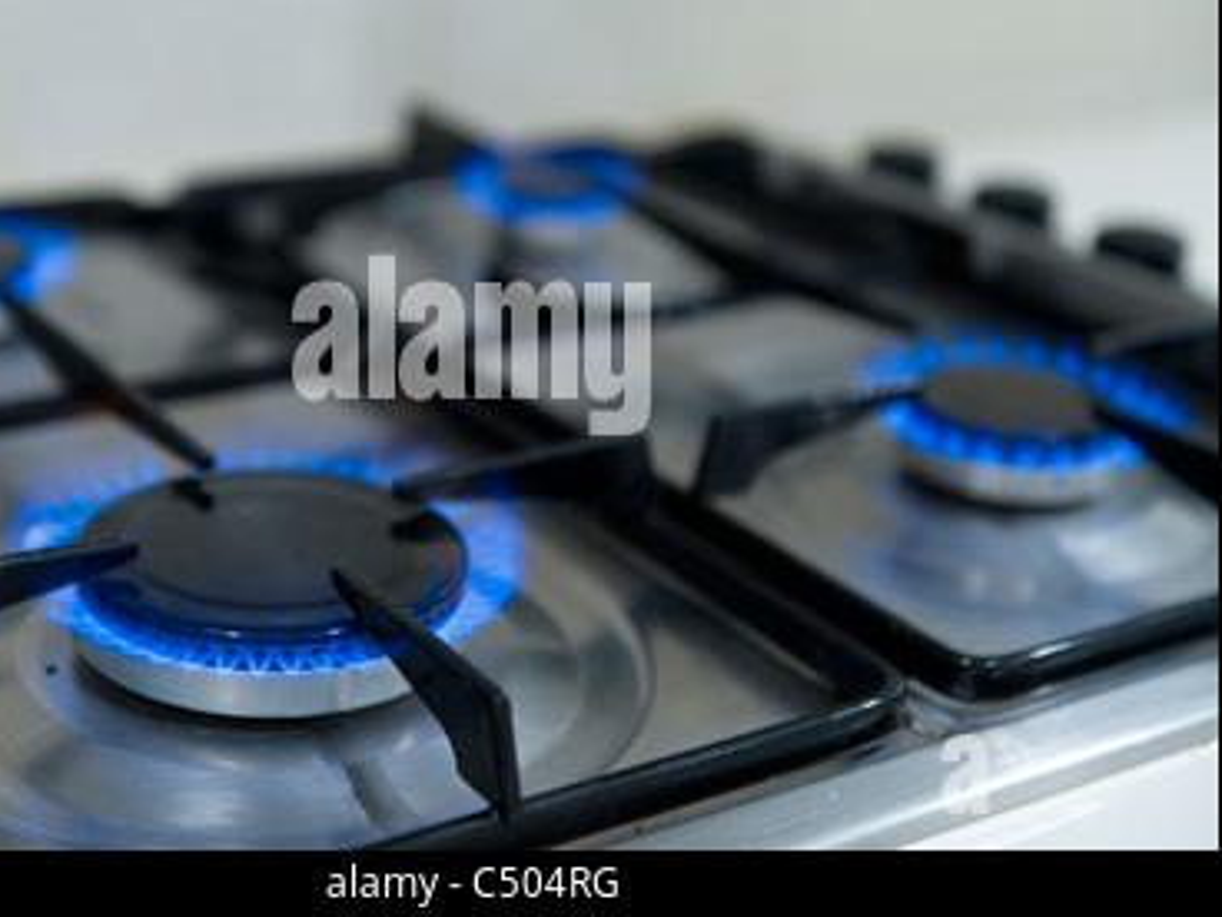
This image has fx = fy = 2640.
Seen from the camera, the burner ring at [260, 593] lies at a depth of 64.8 cm.
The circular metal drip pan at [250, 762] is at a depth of 63.8 cm.
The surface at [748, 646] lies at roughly 69.2 cm from the camera.
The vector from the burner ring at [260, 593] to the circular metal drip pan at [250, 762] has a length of 4.1 cm.
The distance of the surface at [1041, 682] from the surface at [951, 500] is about 10.8 cm.
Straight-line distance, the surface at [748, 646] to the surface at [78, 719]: 17.5 cm.
